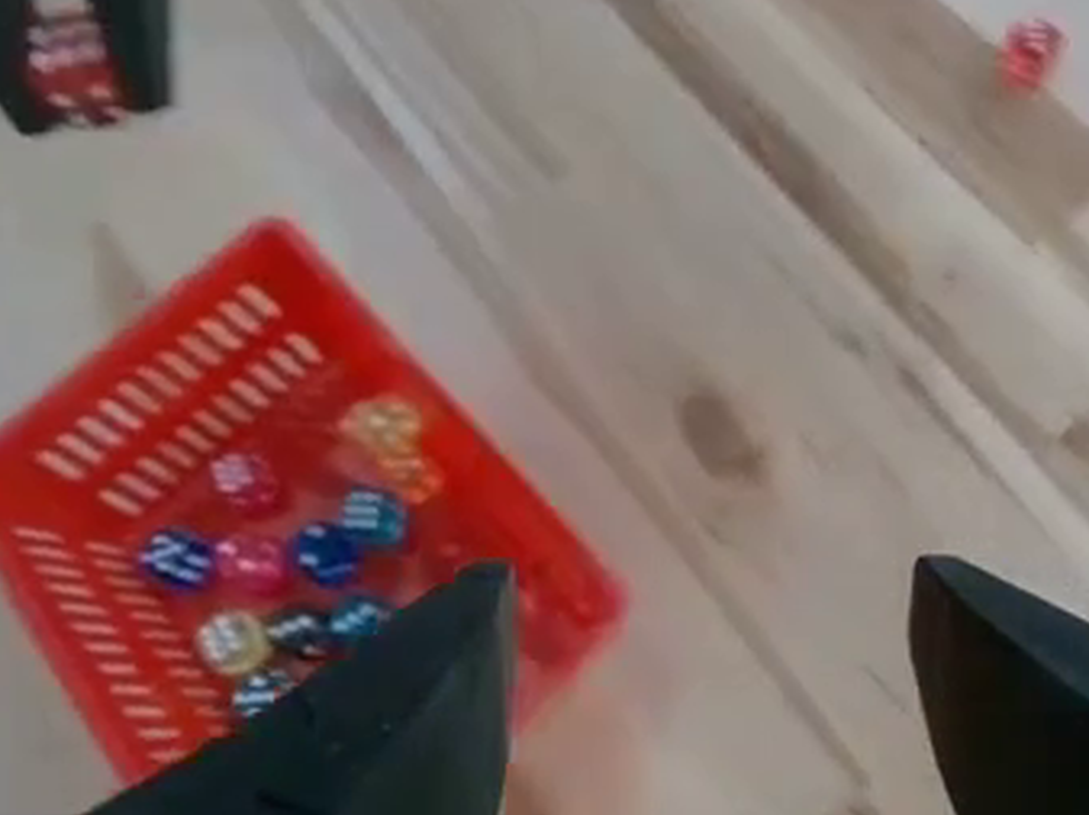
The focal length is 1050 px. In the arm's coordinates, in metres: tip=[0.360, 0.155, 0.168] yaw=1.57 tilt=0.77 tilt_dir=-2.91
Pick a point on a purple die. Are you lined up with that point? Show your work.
Purple die: pixel (327, 549)
Spot straight below the gripper: (824, 743)
Error right in the picture ≈ -0.134 m
Error up in the picture ≈ 0.053 m
Picture right, in the arm's axes = (cos(yaw), sin(yaw)) = (cos(1.57), sin(1.57)) = (0.001, 1.000)
Picture up, in the arm's axes = (-sin(yaw), cos(yaw)) = (-1.000, 0.001)
Move = error right × picture right + error up × picture up = -0.134 × (0.001, 1.000) + 0.053 × (-1.000, 0.001) = (-0.053, -0.134) m
Goal = tip + move = (0.360, 0.155) + (-0.053, -0.134) = (0.307, 0.021) m
Distance to move = √((-0.053)² + (-0.134)²) = 0.144 m
Lined up (within 0.02 m)? 0.144 ≥ 0.02, so no
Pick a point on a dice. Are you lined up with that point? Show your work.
Dice: pixel (175, 558)
Spot straight below the gripper: (824, 743)
Error right in the picture ≈ -0.180 m
Error up in the picture ≈ 0.052 m
Picture right, in the arm's axes = (cos(yaw), sin(yaw)) = (cos(1.57), sin(1.57)) = (0.001, 1.000)
Picture up, in the arm's axes = (-sin(yaw), cos(yaw)) = (-1.000, 0.001)
Move = error right × picture right + error up × picture up = -0.180 × (0.001, 1.000) + 0.052 × (-1.000, 0.001) = (-0.052, -0.180) m
Goal = tip + move = (0.360, 0.155) + (-0.052, -0.180) = (0.308, -0.025) m
Distance to move = √((-0.052)² + (-0.180)²) = 0.187 m
Lined up (within 0.02 m)? 0.187 ≥ 0.02, so no
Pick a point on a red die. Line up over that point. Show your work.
Red die: pixel (1035, 40)
Spot straight below the gripper: (824, 743)
Error right in the picture ≈ 0.081 m
Error up in the picture ≈ 0.210 m
Picture right, in the arm's axes = (cos(yaw), sin(yaw)) = (cos(1.57), sin(1.57)) = (0.001, 1.000)
Picture up, in the arm's axes = (-sin(yaw), cos(yaw)) = (-1.000, 0.001)
Move = error right × picture right + error up × picture up = 0.081 × (0.001, 1.000) + 0.210 × (-1.000, 0.001) = (-0.210, 0.081) m
Goal = tip + move = (0.360, 0.155) + (-0.210, 0.081) = (0.150, 0.236) m
Distance to move = √((-0.210)² + 0.081²) = 0.225 m
Lined up before the move (within 0.02 m)? 0.225 ≥ 0.02, so no
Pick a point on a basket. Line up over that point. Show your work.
Basket: pixel (233, 372)
Spot straight below the gripper: (824, 743)
Error right in the picture ≈ -0.163 m
Error up in the picture ≈ 0.105 m
Picture right, in the arm's axes = (cos(yaw), sin(yaw)) = (cos(1.57), sin(1.57)) = (0.001, 1.000)
Picture up, in the arm's axes = (-sin(yaw), cos(yaw)) = (-1.000, 0.001)
Move = error right × picture right + error up × picture up = -0.163 × (0.001, 1.000) + 0.105 × (-1.000, 0.001) = (-0.105, -0.163) m
Goal = tip + move = (0.360, 0.155) + (-0.105, -0.163) = (0.255, -0.008) m
Distance to move = √((-0.105)² + (-0.163)²) = 0.194 m
Lined up before the move (within 0.02 m)? 0.194 ≥ 0.02, so no
